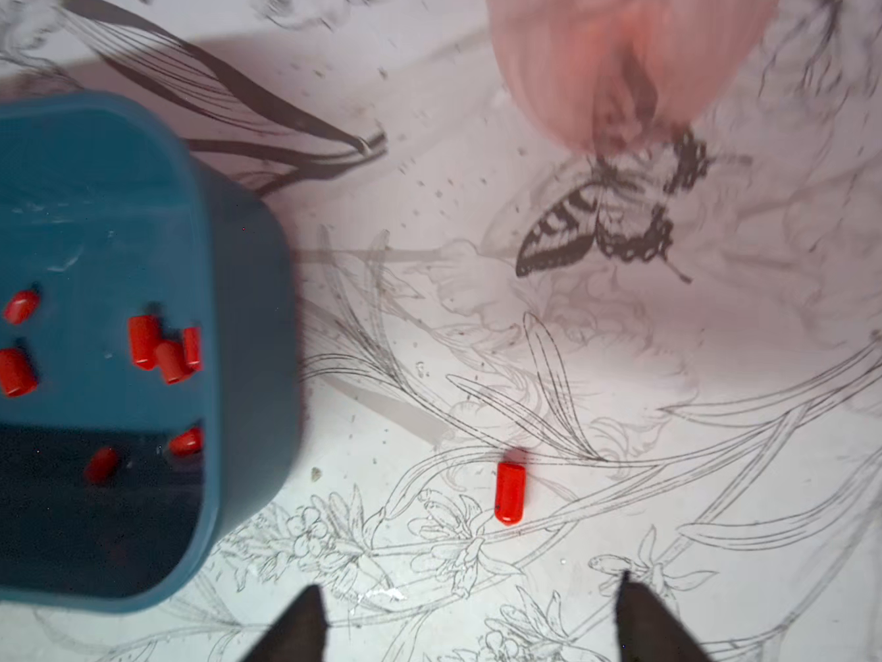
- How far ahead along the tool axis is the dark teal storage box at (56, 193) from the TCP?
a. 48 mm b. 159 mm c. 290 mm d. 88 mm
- b.
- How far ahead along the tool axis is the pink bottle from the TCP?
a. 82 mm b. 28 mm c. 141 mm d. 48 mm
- c.
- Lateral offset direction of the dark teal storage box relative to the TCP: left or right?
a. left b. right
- a.
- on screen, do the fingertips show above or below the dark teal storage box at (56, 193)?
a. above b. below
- b.
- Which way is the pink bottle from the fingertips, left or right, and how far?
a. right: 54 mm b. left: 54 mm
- a.
